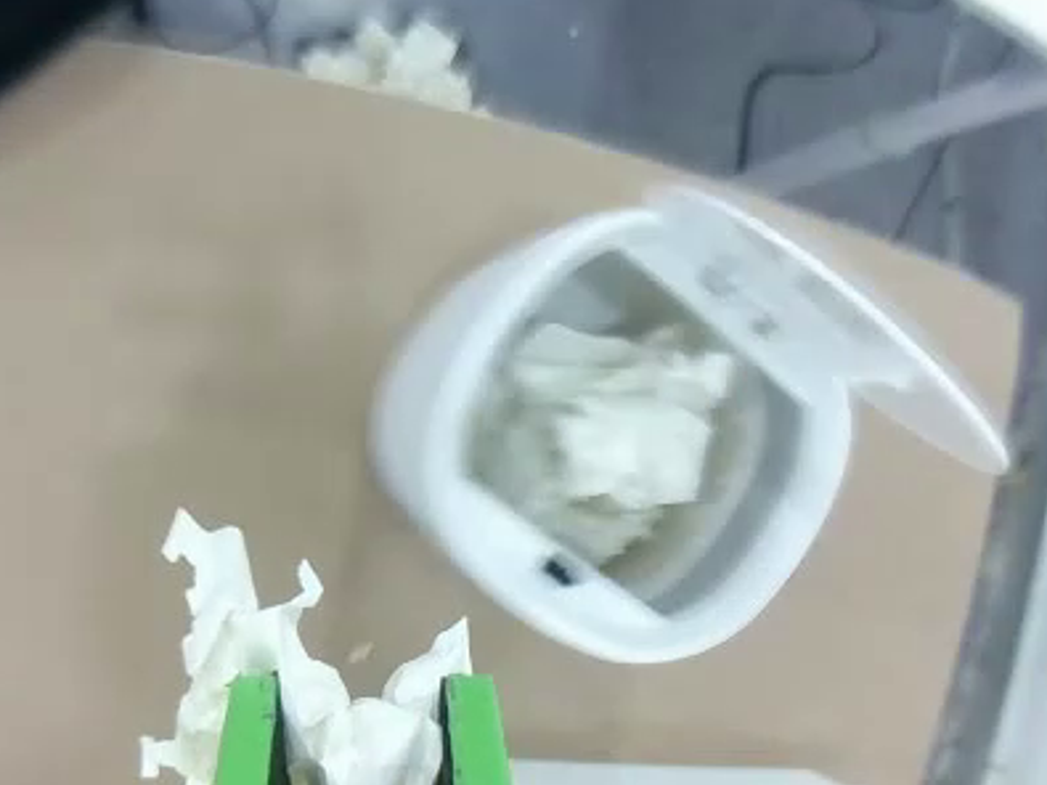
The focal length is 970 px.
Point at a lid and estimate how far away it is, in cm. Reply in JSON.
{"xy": [902, 359], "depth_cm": 19.7}
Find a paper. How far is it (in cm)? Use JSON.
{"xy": [595, 420], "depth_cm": 32.6}
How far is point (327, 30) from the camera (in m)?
1.186
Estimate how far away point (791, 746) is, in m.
0.475
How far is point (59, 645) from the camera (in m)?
0.390
